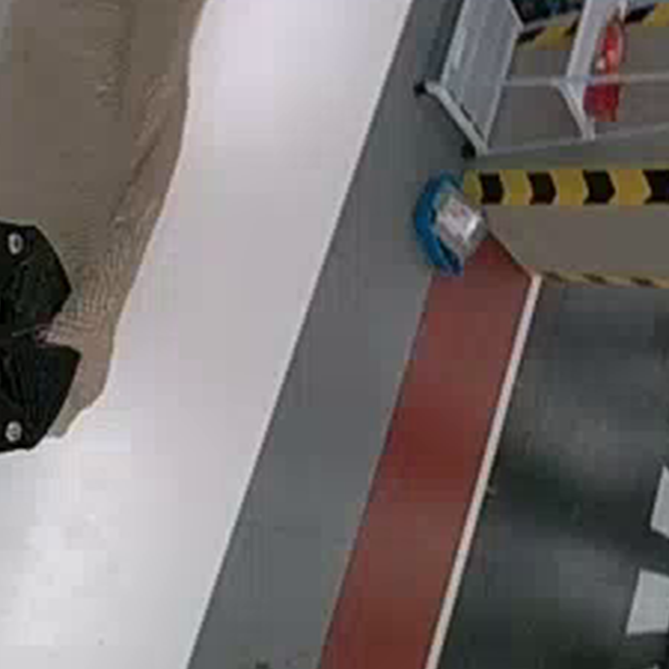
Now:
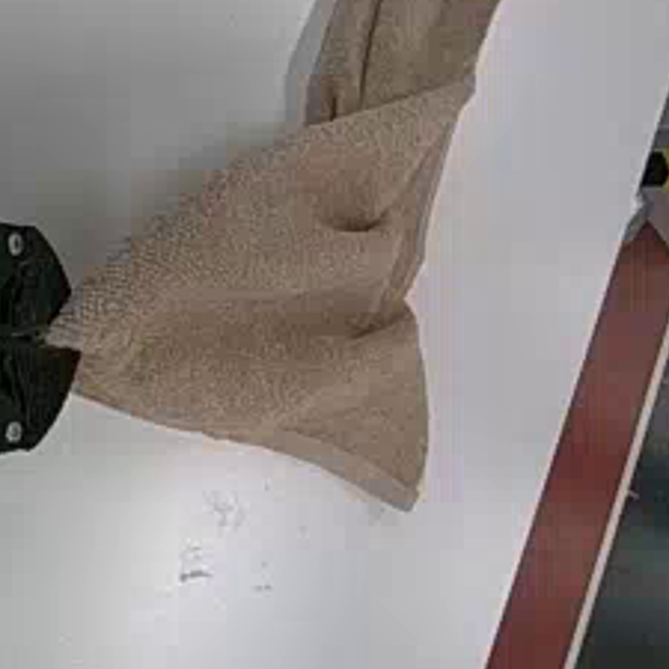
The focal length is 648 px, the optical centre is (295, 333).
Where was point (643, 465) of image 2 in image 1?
[500, 463]
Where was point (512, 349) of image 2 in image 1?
[203, 336]
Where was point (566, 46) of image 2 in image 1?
[243, 78]
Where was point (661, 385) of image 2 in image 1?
[513, 387]
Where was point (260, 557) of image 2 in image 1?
out of view
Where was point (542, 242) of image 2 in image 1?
[230, 244]
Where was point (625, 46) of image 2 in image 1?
[314, 79]
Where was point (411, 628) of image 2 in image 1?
[105, 581]
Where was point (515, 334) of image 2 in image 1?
[206, 323]
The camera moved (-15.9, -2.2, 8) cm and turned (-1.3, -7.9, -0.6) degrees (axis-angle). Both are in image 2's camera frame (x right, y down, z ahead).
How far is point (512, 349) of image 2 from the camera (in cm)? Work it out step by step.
Match in image 1: (203, 336)
Lens distortion: small
Corrected for the turn = (203, 336) rotated by (1.3, 7.9, 0.6) degrees = (293, 321)
Shift in x = 293 − 512 = -219 px
Pixels from centre = 293 − 295 = -2 px
Depth = (focal length × move right − pixels from centre × move ahead) ÷ shift = (648 × (-15.9) − (-2) × 8) ÷ (-219) = (-10303.2 − (-16)) ÷ (-219) = -10287.2 ÷ (-219) = 47.0 cm
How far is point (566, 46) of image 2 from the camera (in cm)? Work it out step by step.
Match in image 1: (243, 78)
Lens distortion: small
Corrected for the turn = (243, 78) rotated by (1.3, 7.9, 0.6) degrees = (335, 61)
Shift in x = 335 − 566 = -231 px
Pixels from centre = 335 − 295 = 40 px
Depth = (focal length × move right − pixels from centre × move ahead) ÷ shift = (648 × (-15.9) − 40 × 8) ÷ (-231) = (-10303.2 − 320) ÷ (-231) = -10623.2 ÷ (-231) = 46.0 cm
